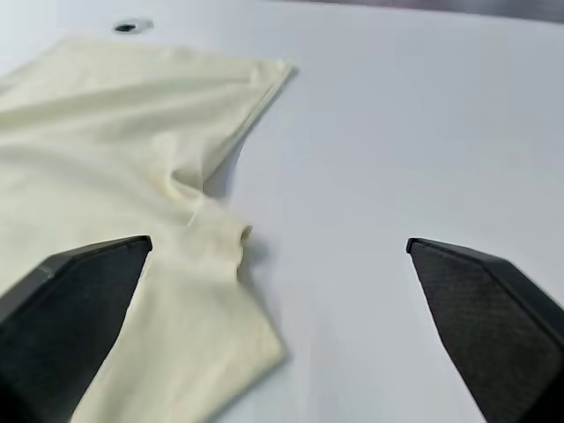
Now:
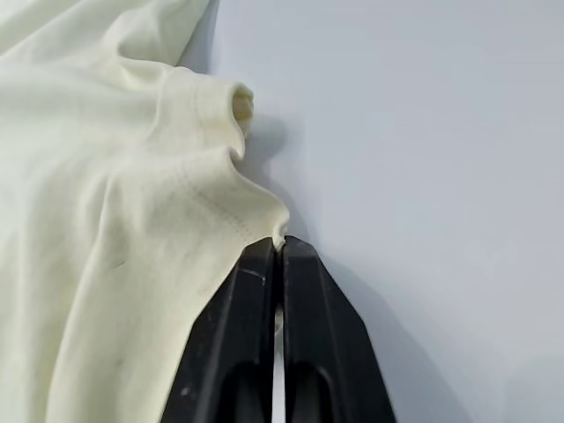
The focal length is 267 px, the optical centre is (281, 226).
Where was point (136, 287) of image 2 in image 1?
[148, 335]
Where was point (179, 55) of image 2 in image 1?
[211, 174]
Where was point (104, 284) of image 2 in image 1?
[128, 328]
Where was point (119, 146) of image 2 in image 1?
[158, 232]
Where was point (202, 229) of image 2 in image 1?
[201, 305]
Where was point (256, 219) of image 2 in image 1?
[237, 306]
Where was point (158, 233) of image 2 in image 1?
[173, 301]
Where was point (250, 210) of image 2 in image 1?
[235, 299]
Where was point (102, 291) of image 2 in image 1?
[126, 333]
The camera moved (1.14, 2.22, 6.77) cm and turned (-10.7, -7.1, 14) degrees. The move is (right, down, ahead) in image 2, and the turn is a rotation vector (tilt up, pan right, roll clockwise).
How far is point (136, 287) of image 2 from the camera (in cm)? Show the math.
Match in image 1: (148, 335)
Lens distortion: small
With the camera's turn undone = (148, 335) rotated by (10.7, 7.1, -14) degrees = (214, 299)
Disparity in x = 214 − 136 = 78 px
Pixels from centre = 214 − 281 = -67 px
Depth = (focal length × move right − pixels from centre × move ahead) / disparity = (267 × 1.14 − (-67) × 6.77) / 78 = (304.38 − (-453.59)) / 78 = 757.97 / 78 = 9.7 cm
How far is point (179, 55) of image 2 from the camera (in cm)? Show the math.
Match in image 1: (211, 174)
Lens distortion: small
With the camera's turn undone = (211, 174) rotated by (10.7, 7.1, -14) degrees = (226, 138)
Disparity in y = 138 − 55 = 83 px
Pixels from centre = 138 − 226 = -88 px
Depth = (focal length × move down − pixels from centre × move ahead) / disparity = (267 × 2.22 − (-88) × 6.77) / 83 = (592.74 − (-595.76)) / 83 = 1188.5 / 83 = 14.3 cm
